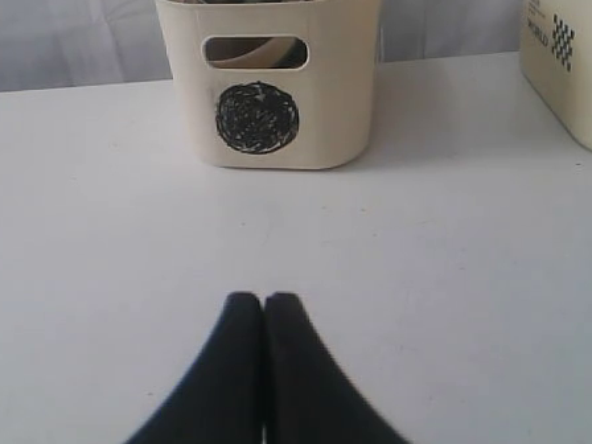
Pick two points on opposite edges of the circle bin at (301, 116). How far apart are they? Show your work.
Real size ≈ 15.7 cm
Opposite edges: (167, 48), (375, 48)
Size in the image = 375 - 167 = 208 px
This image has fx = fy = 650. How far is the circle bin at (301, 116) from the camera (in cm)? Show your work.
Depth = focal length · real size / size in the image = 650 · 15.7 / 208 = 49.1 cm
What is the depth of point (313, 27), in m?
0.45
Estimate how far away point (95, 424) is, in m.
0.33
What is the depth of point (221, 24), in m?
0.46
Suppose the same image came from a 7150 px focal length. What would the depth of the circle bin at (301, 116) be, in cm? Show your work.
Depth = focal length · real size / size in the image = 7150 · 15.7 / 208 = 539.7 cm
